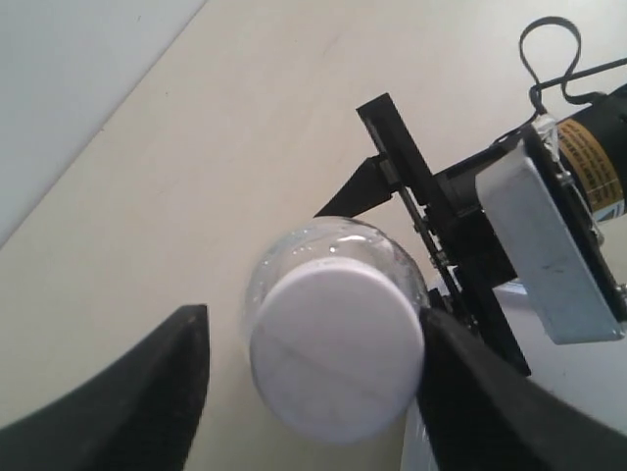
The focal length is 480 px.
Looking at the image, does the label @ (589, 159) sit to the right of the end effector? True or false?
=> True
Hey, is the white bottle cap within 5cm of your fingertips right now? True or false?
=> True
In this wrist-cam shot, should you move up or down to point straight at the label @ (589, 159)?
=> In the picture, up.
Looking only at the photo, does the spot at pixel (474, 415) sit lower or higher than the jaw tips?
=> The spot at pixel (474, 415) is lower in the photo.
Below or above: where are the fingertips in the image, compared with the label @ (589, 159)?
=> In the image, the fingertips are below the label @ (589, 159).
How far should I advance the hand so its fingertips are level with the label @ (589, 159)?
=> Approximately 11.4cm.
